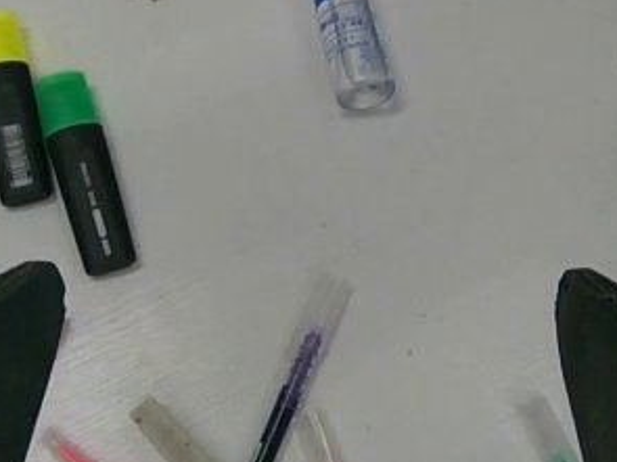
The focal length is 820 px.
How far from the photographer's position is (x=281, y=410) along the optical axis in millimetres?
362

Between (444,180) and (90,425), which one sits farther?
(444,180)

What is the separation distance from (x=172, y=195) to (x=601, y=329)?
301 mm

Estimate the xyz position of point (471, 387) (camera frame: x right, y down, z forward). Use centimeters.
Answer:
(7.5, 7.2, 37.7)

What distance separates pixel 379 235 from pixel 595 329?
276 millimetres

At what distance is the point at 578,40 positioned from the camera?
45.7 centimetres

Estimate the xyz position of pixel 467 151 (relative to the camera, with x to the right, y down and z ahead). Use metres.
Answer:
(0.083, -0.042, 0.424)

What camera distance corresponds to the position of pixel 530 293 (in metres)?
0.396

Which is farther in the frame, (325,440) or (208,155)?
(208,155)

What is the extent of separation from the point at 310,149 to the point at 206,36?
8.8cm

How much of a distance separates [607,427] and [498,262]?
28.4cm

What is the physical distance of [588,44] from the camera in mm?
457

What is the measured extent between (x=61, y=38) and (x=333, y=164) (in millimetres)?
160

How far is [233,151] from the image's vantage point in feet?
1.360

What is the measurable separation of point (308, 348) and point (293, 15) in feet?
0.620

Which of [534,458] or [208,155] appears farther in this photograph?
[208,155]

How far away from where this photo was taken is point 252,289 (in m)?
0.388

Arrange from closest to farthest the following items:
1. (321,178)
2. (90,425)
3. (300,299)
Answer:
(90,425), (300,299), (321,178)

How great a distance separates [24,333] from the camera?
135 millimetres

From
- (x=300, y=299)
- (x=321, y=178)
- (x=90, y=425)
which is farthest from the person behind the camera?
(x=321, y=178)

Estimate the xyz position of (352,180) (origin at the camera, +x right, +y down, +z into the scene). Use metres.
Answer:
(0.022, -0.026, 0.413)

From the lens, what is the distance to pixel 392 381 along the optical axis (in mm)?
375

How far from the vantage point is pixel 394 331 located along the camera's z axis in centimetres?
38.5
